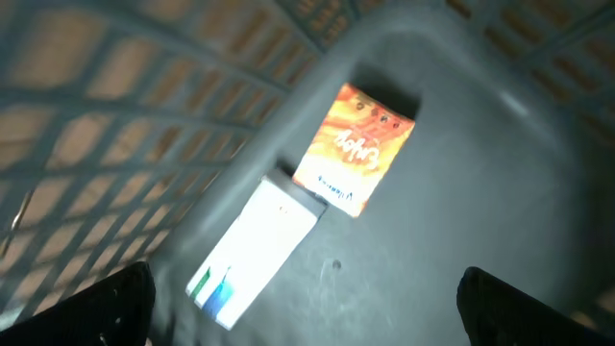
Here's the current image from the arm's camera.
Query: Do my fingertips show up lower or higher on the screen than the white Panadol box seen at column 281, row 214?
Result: lower
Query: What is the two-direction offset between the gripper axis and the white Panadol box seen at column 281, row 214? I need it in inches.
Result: 0.8 in left and 2.1 in down
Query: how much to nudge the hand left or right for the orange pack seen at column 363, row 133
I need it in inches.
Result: 1.4 in right
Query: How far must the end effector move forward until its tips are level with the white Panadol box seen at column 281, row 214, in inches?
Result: 4.6 in
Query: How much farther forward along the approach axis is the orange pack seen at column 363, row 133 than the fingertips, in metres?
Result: 0.116 m
